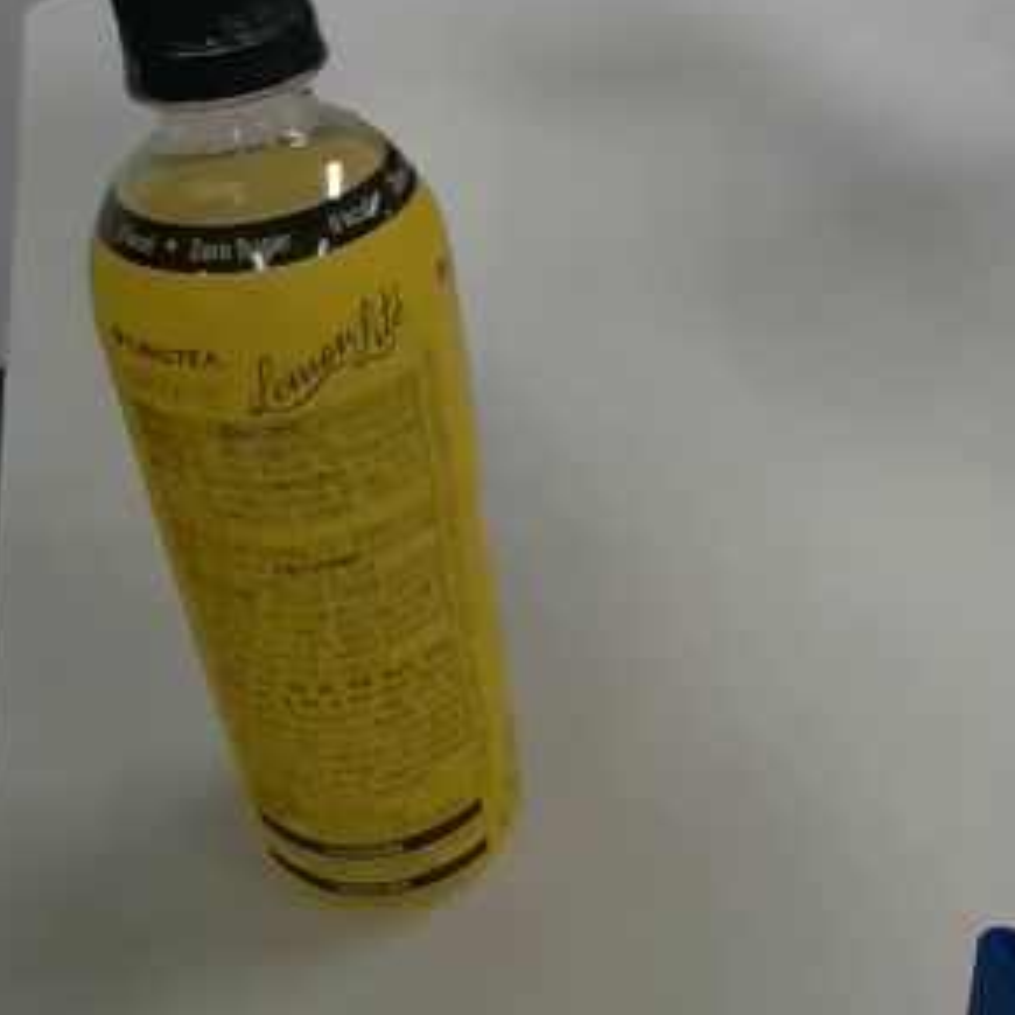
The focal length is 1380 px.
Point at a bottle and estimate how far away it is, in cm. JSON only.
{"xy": [278, 330], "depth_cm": 21.6}
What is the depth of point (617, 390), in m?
0.471
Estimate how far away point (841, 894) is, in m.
0.306
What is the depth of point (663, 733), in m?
0.347
